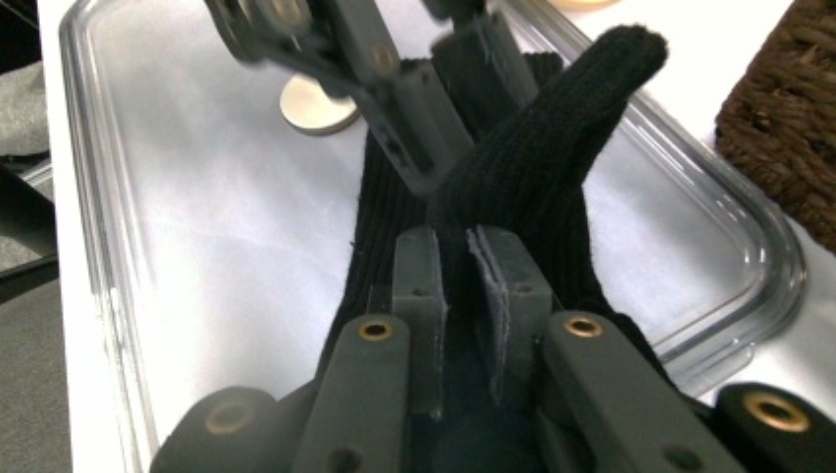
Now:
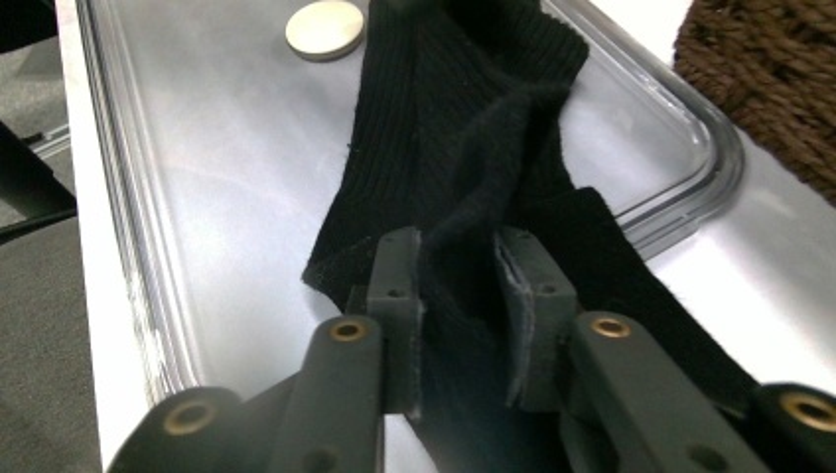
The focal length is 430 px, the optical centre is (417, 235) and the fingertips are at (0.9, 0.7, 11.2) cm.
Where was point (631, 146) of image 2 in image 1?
[675, 251]
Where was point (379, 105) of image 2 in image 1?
[386, 198]
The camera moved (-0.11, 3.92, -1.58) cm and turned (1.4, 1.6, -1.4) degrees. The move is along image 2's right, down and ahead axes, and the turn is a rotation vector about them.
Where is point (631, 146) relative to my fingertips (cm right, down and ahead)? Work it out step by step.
Same point in image 1: (675, 251)
Lens distortion: small
With the camera's turn undone = (675, 251) rotated by (-1.4, -1.6, 1.4) degrees = (659, 267)
Disparity in y = 267 - 146 = 121 px
Pixels from centre = 267 - 235 = 32 px
Depth = (focal length × move down - pixels from centre × move ahead) / disparity = (430 × 3.92 - 32 × (-1.58)) / 121 = (1685.6 - (-50.56)) / 121 = 1736.16 / 121 = 14.3 cm
Right of the camera = (x - centre x) × depth / focal length = (631 - 417) × 14.3 / 430 = 7.1 cm
Down from the camera = (y - centre y) × depth / focal length = (146 - 235) × 14.3 / 430 = -3.0 cm
Offset = (right, down, depth) - fingertips = (7.1, -3.0, 14.3) - (0.9, 0.7, 11.2) = (6.2, -3.7, 3.1) cm
Between the fingers? no
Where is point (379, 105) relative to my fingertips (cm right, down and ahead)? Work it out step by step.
Same point in image 1: (386, 198)
Lens distortion: small
With the camera's turn undone = (386, 198) rotated by (-1.4, -1.6, 1.4) degrees = (375, 208)
Disparity in y = 208 - 105 = 103 px
Pixels from centre = 208 - 235 = -27 px
Depth = (focal length × move down - pixels from centre × move ahead) / disparity = (430 × 3.92 - (-27) × (-1.58)) / 103 = (1685.6 - 42.66) / 103 = 1642.94 / 103 = 16.0 cm
Right of the camera = (x - centre x) × depth / focal length = (379 - 417) × 16.0 / 430 = -1.4 cm
Down from the camera = (y - centre y) × depth / focal length = (105 - 235) × 16.0 / 430 = -4.8 cm
Offset = (right, down, depth) - fingertips = (-1.4, -4.8, 16.0) - (0.9, 0.7, 11.2) = (-2.3, -5.5, 4.8) cm
Between the fingers? no
